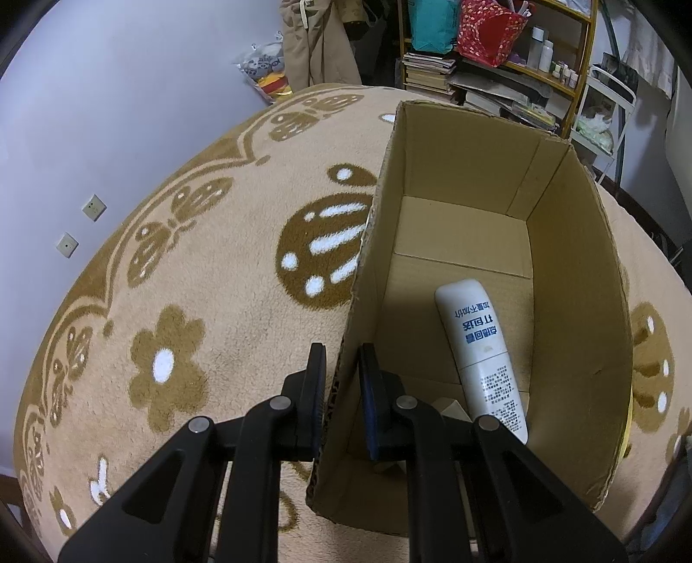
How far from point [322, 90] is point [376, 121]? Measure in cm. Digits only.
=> 21.4
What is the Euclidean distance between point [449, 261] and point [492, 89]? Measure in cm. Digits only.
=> 92.7
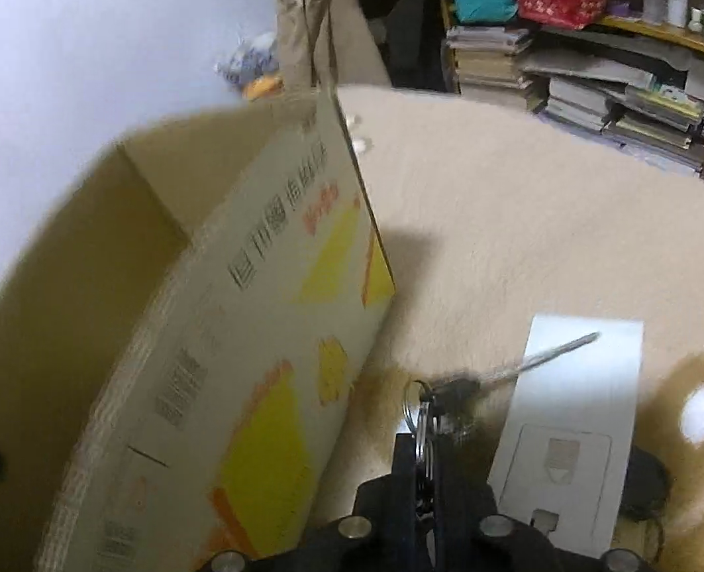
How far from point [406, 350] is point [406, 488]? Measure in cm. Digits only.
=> 9.5
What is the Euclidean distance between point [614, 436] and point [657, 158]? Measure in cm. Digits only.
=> 89.8
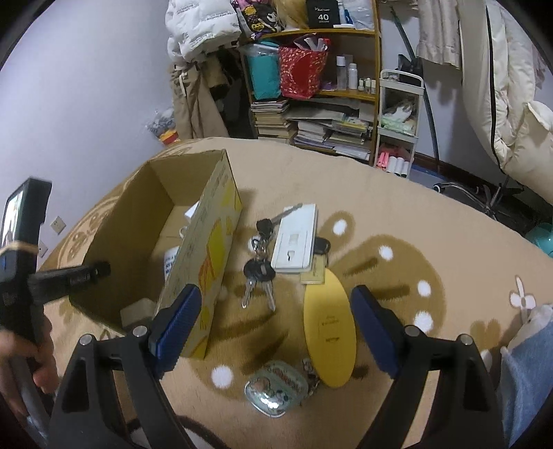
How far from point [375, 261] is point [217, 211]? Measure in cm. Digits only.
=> 20.3
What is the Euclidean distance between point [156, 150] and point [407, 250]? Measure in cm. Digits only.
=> 142.3
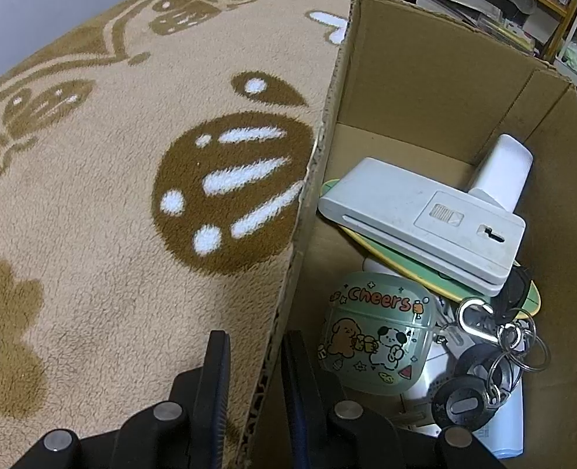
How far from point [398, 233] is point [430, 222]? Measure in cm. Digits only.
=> 1.7
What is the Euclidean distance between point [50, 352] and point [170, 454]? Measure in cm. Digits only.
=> 14.6
